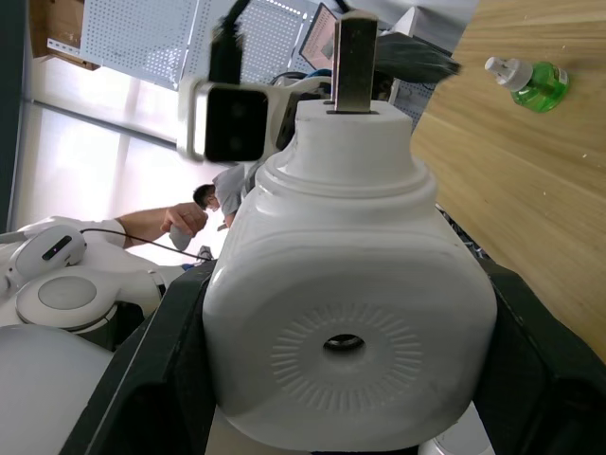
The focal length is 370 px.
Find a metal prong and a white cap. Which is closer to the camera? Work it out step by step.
Metal prong: pixel (356, 33), depth: about 6.9 cm
White cap: pixel (514, 73), depth: about 37.6 cm
Comparison: 6.9 < 37.6
Closer: metal prong
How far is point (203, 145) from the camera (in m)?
0.197
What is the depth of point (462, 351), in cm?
7.0
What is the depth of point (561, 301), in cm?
33.3
